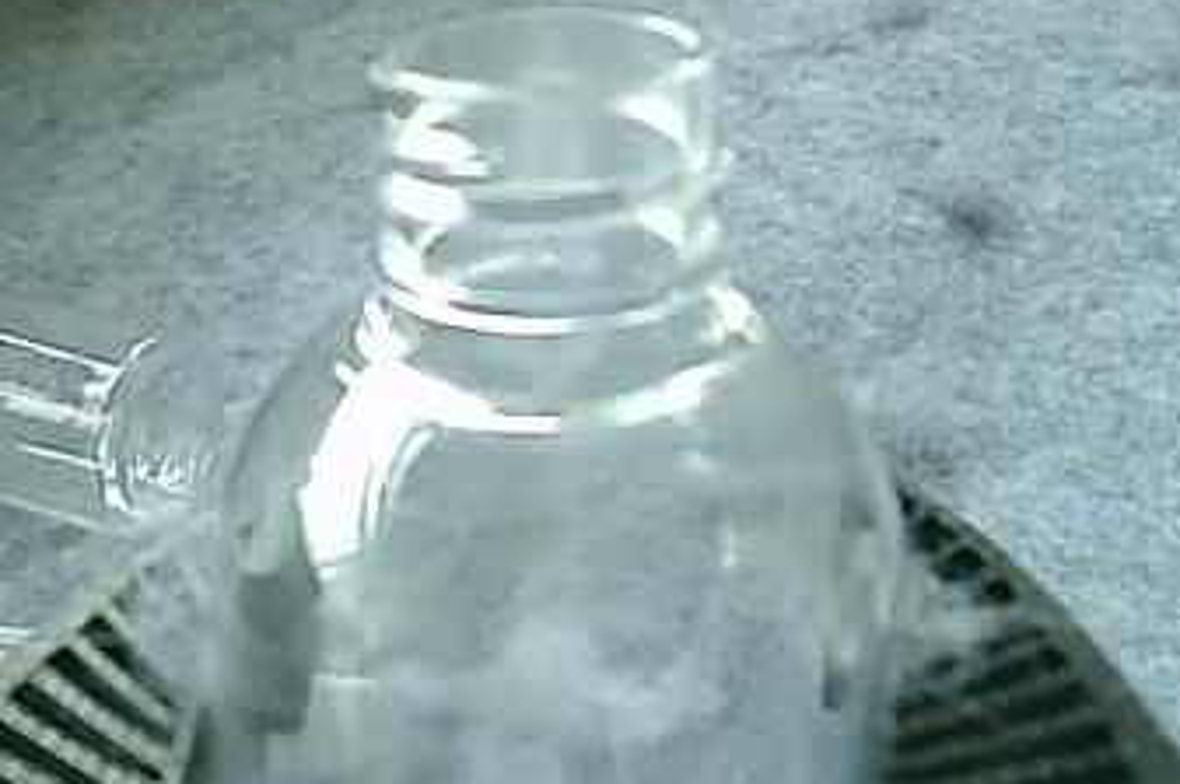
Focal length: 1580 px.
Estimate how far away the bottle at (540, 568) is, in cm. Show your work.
True size ≈ 4.8 cm
Opposite edges: (225, 568), (905, 568)
Size in the image = 905 - 225 = 680 px
Depth = focal length · true size / size in the image = 1580 · 4.8 / 680 = 11.2 cm
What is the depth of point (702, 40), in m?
0.480
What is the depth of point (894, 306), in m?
0.361
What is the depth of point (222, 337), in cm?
37.0
